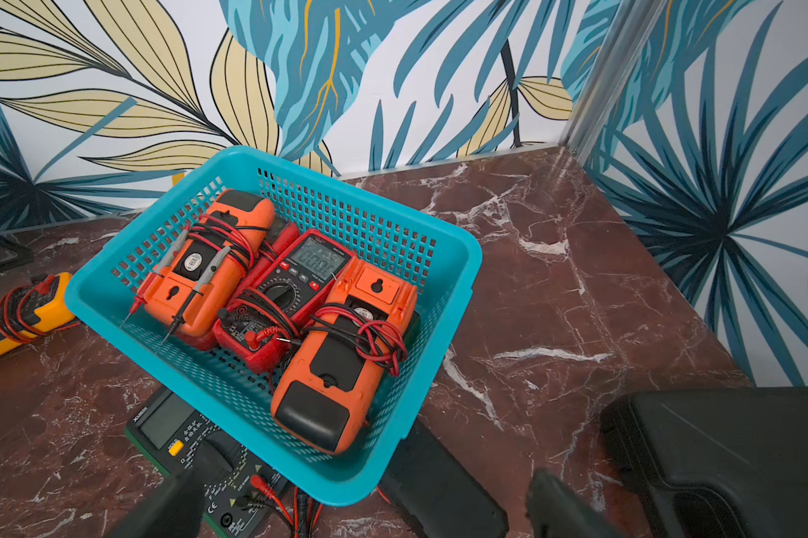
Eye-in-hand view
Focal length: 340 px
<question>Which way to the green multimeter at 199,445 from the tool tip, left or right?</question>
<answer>left</answer>
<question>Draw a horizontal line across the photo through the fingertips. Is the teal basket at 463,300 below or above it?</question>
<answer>above</answer>
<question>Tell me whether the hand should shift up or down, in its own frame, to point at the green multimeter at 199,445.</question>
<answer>down</answer>
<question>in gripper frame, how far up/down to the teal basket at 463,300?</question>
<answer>2.0 inches down</answer>
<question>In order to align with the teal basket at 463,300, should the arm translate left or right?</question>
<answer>right</answer>
